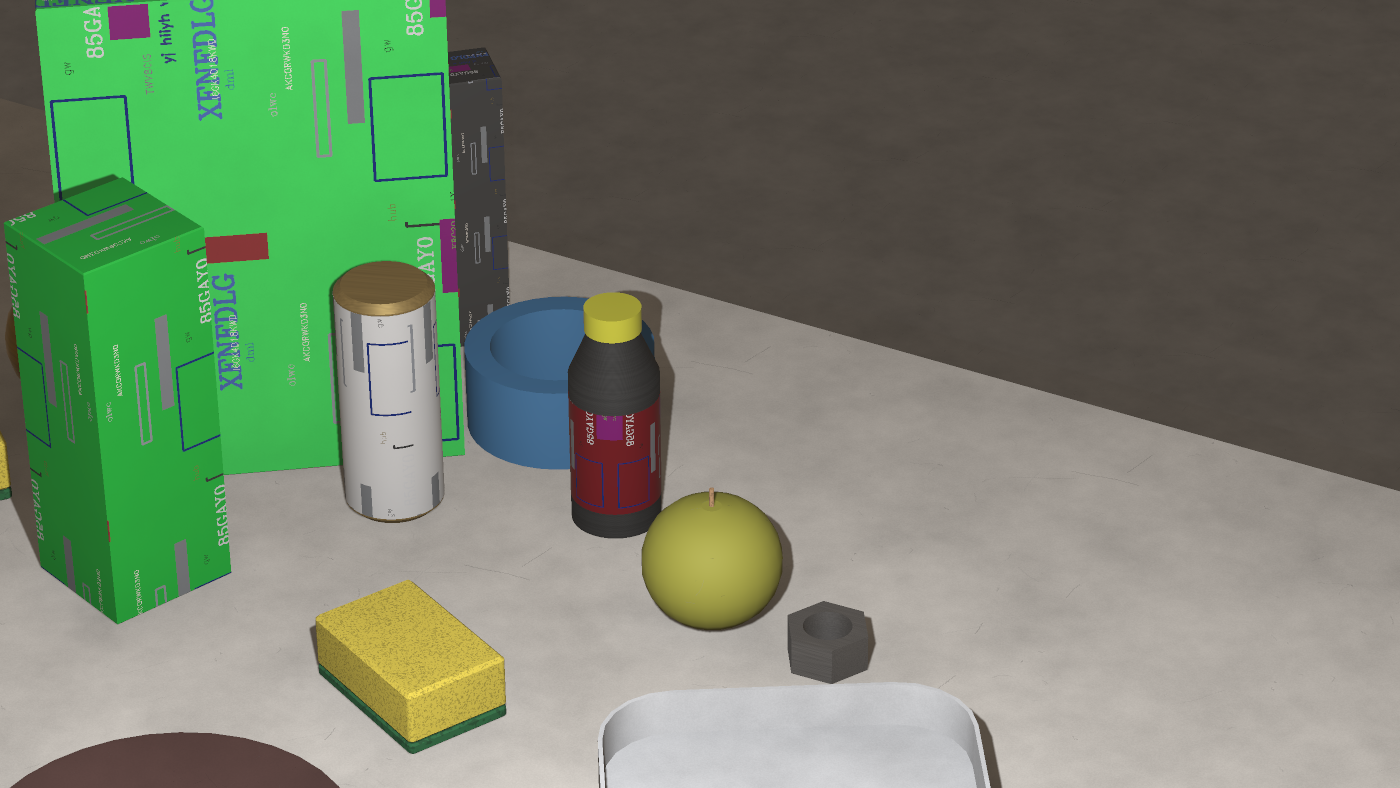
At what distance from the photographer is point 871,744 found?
6.562ft

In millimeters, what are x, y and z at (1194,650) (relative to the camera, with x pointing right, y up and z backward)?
(249, -129, -2072)

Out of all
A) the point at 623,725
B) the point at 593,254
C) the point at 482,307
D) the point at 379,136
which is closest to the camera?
the point at 623,725

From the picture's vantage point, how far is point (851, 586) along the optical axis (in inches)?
83.57

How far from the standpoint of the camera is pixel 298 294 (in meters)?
2.166

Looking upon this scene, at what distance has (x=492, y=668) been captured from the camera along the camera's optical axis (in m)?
2.007

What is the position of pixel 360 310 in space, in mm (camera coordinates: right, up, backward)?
(-174, 43, -2108)

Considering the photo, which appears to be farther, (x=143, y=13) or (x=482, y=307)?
(x=482, y=307)

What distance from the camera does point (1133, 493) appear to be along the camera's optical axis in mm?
2197

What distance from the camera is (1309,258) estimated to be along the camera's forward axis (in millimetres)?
3969

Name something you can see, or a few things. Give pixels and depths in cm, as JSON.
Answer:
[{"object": "sponge", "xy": [411, 666], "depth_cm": 200.2}, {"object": "nut", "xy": [827, 642], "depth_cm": 204.4}]

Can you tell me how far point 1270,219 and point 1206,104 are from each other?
0.249 metres

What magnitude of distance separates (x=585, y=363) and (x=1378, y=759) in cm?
45.2

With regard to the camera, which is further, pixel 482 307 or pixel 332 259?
pixel 482 307

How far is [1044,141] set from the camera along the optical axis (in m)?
4.179

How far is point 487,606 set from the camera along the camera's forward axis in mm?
2109

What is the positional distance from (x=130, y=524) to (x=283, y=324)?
0.158 meters

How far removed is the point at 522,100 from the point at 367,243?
2120 millimetres
